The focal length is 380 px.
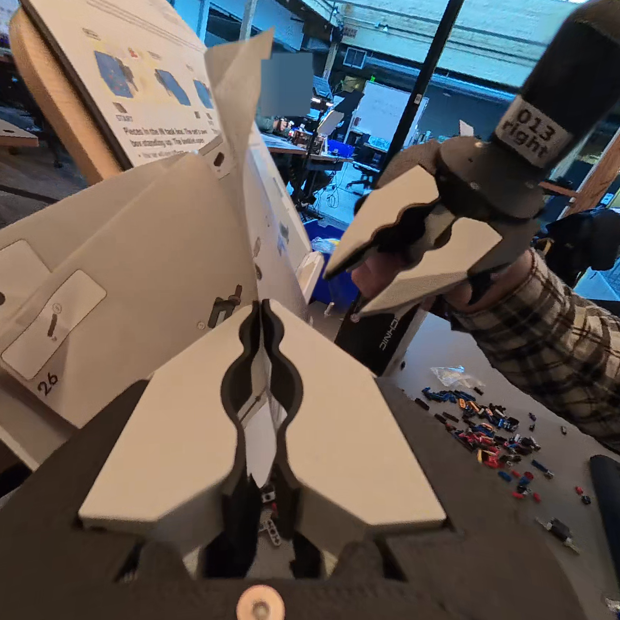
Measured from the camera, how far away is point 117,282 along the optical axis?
17.9cm

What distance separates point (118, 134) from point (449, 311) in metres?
0.31

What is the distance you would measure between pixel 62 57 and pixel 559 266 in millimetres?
3234

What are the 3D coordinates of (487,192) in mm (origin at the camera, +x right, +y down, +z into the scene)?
(103, -68, 252)

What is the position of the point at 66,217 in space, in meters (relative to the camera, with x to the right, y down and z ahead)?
(-0.111, -0.042, 0.166)

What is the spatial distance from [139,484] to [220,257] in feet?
0.58

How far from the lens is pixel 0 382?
0.503 feet

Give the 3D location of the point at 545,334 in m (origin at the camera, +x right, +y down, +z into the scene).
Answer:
(0.211, 0.025, 0.380)

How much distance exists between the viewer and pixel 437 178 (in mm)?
259

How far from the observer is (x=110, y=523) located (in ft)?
0.19

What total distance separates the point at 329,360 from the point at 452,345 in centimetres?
76.2

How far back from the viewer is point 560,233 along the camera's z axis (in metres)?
2.87

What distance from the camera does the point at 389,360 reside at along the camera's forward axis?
1.565 feet

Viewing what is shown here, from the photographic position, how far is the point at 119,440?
2.82 inches

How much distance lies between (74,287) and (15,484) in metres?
0.23

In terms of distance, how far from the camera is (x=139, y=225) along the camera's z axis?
191 mm

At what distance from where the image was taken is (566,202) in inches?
159.81
